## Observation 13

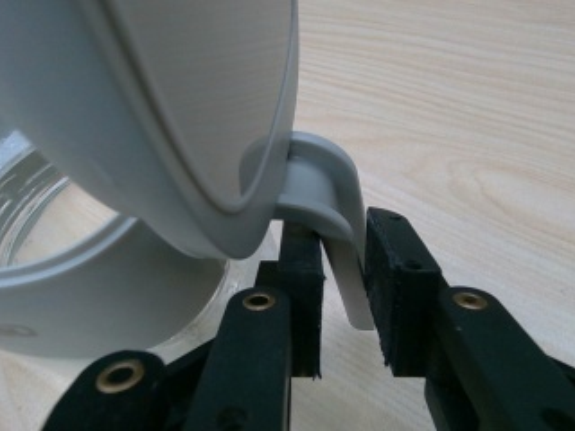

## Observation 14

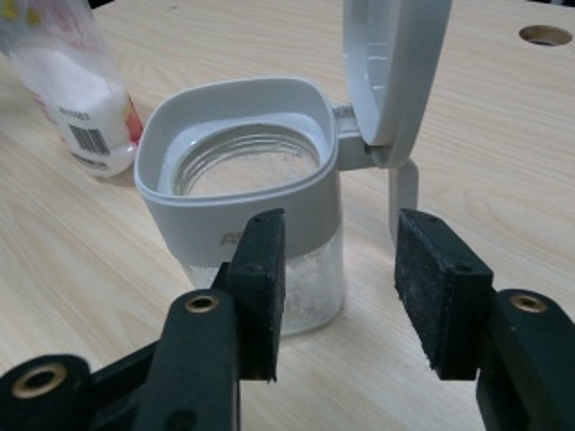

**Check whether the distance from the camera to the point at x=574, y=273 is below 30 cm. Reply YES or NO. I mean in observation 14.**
YES

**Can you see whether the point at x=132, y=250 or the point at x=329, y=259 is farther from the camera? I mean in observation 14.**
the point at x=132, y=250

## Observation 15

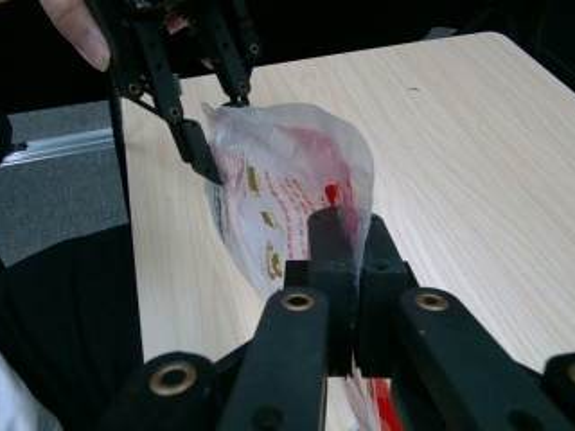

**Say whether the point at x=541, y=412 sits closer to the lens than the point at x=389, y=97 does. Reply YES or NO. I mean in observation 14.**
YES

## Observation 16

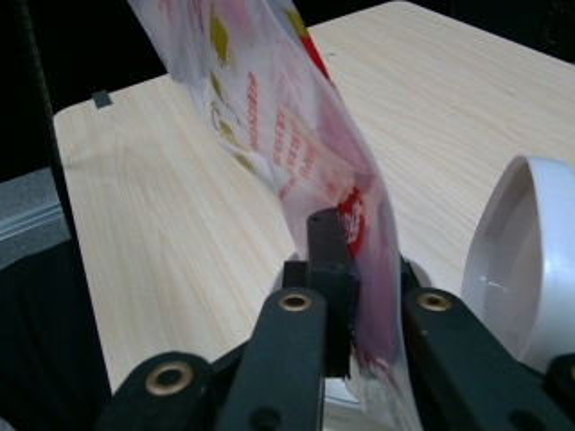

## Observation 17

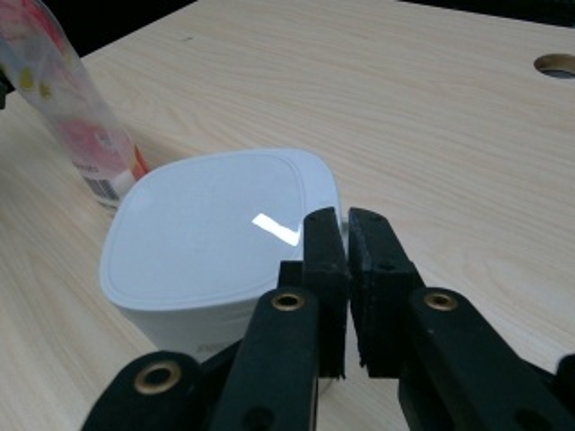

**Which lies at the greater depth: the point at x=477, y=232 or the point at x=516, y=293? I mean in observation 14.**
the point at x=477, y=232

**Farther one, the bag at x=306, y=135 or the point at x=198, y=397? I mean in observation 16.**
the bag at x=306, y=135

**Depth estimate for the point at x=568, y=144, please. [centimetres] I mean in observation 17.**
29.7 cm

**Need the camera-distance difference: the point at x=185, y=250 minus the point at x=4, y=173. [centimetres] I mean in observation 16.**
-99.9 cm

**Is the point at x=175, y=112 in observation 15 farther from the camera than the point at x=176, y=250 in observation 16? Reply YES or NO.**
NO

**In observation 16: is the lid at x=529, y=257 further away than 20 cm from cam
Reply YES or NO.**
NO

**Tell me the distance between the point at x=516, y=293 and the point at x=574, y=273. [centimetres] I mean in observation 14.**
17.8 cm

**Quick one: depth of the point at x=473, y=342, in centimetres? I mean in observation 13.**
5.9 cm

